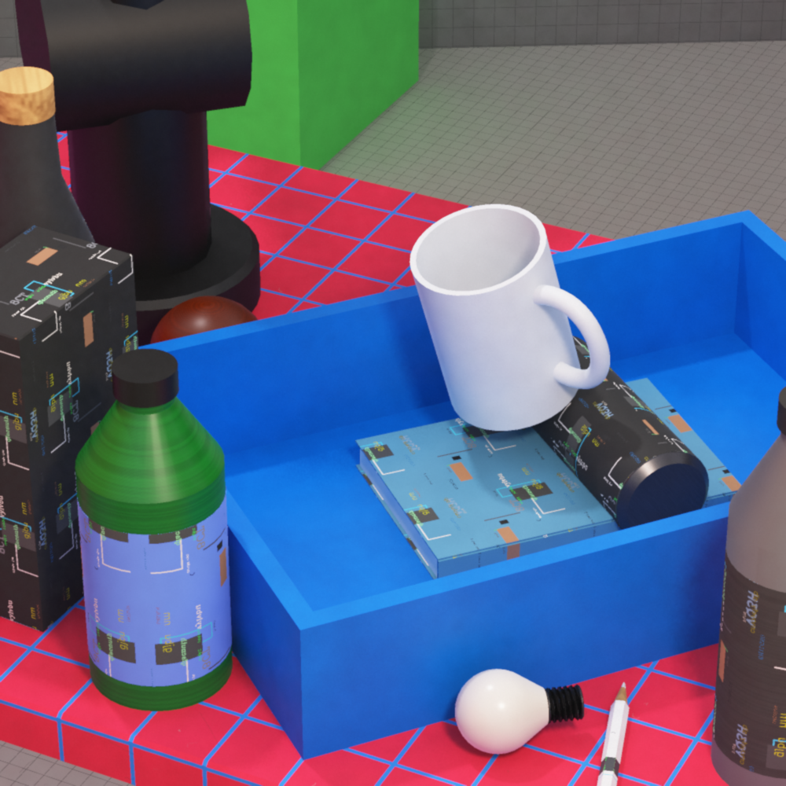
> how far away is the spot at x=181, y=533 from the camera in this shot
I need it in m. Reply in plain English.
Around 1.31 m.
> how far away is the bottle at x=154, y=544 from the camera in this shot
I need it in m. Reply in plain English.
Around 1.30 m.
> how far away is the spot at x=209, y=141 from the camera in this shot
I need it in m. Reply in plain English.
Around 3.68 m.
